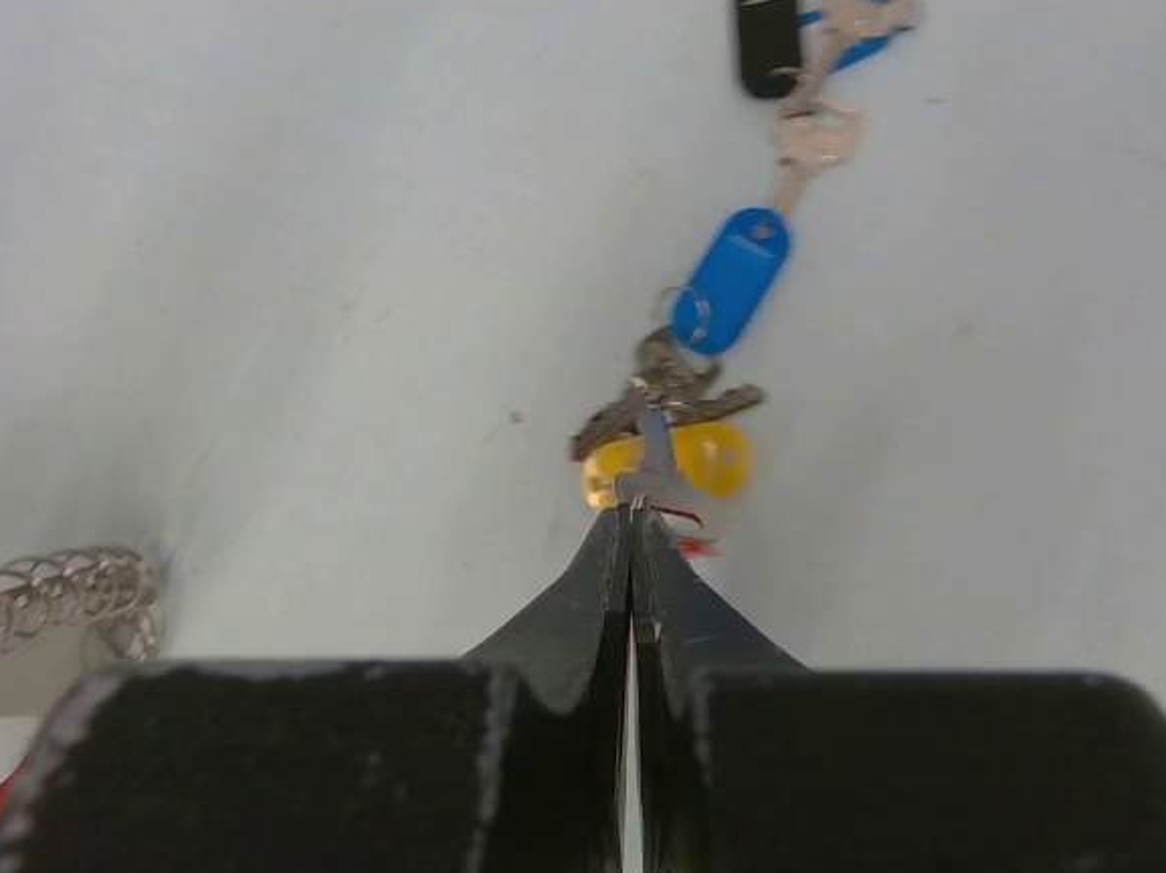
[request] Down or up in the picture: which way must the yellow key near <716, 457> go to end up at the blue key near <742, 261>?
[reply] up
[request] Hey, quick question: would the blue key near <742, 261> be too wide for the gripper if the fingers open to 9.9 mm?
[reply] yes
